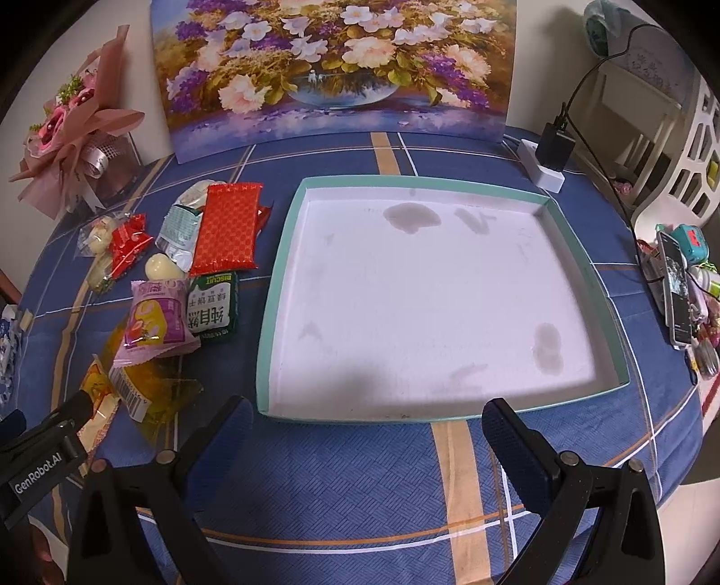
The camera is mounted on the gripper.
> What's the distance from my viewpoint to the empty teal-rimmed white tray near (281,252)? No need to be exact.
about 21 centimetres
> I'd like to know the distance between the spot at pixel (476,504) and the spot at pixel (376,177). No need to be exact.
about 31 centimetres
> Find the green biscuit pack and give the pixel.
(214,306)
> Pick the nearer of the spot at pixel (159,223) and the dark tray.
This image doesn't seem to have a dark tray in it.
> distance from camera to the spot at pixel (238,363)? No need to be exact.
about 20 centimetres
